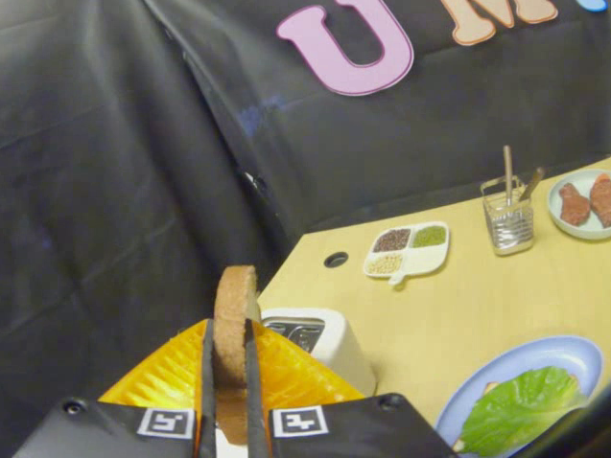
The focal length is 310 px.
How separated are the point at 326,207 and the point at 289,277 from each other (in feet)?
1.15

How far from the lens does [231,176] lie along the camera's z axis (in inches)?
35.75

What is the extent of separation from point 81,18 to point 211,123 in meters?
0.58

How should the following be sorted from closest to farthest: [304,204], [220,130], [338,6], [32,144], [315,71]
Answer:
[32,144] → [338,6] → [315,71] → [220,130] → [304,204]

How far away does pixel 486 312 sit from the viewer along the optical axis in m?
0.40

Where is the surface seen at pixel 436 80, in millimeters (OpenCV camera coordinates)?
(352, -402, 653)

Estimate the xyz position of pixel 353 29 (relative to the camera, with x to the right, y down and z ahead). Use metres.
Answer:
(0.158, -0.572, 0.647)

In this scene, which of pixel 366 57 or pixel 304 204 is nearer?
pixel 366 57

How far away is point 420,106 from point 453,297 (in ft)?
1.77

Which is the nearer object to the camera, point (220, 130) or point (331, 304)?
point (331, 304)

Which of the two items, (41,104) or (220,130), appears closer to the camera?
(41,104)

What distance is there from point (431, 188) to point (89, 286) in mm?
909

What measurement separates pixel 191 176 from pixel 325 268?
46.7 cm

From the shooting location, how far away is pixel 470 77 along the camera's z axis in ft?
1.99

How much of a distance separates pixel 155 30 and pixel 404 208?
3.221 ft

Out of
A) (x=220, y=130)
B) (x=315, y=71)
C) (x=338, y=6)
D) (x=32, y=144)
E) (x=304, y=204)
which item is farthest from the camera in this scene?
(x=304, y=204)

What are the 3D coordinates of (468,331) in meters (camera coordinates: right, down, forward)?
(0.245, 0.170, 0.391)

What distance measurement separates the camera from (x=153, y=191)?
2.338ft

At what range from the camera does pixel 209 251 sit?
877 mm

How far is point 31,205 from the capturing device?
46.6cm

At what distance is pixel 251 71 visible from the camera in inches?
32.26

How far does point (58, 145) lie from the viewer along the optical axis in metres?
0.52

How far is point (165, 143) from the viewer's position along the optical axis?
76.1 cm
